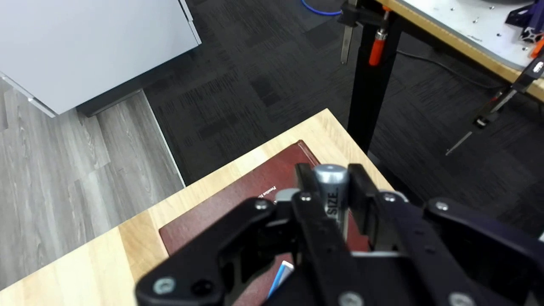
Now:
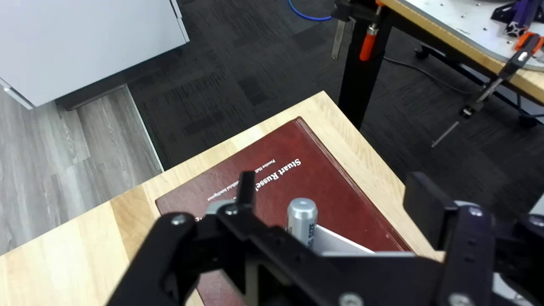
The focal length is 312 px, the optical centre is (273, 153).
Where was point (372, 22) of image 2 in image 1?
[381, 27]
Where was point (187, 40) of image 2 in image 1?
[199, 42]
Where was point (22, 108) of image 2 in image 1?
[45, 116]
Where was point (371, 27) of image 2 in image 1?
[379, 32]
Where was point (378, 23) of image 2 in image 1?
[386, 28]
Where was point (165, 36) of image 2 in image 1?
[176, 39]
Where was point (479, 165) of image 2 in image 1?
[502, 162]
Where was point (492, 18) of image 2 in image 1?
[506, 22]
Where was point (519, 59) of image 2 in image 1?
[534, 71]
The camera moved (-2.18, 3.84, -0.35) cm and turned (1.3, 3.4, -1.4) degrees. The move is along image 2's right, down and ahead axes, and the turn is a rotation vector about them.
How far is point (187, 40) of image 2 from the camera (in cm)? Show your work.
Match in image 1: (199, 42)
Lens distortion: small
Without the rotation = (199, 42) rotated by (-1.3, -3.4, 1.4) degrees = (183, 46)
Disparity in y = 46 − 40 = 6 px, too small to triangulate
Depth by eye ≈ 162.3 cm
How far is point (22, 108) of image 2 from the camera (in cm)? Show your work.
Match in image 1: (45, 116)
Lens distortion: small
Without the rotation = (45, 116) rotated by (-1.3, -3.4, 1.4) degrees = (17, 116)
Disparity in y = 116 − 108 = 8 px, too small to triangulate
Depth by eye ≈ 160.1 cm
